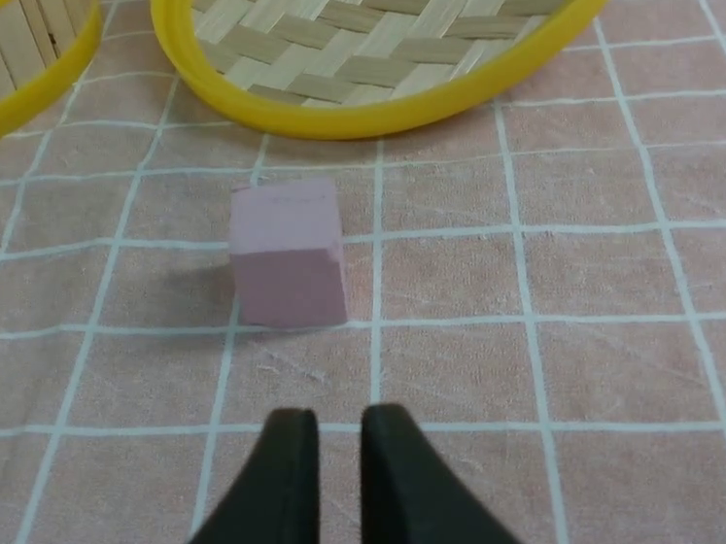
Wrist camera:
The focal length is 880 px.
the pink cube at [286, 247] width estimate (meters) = 0.034
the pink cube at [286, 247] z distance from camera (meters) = 0.264
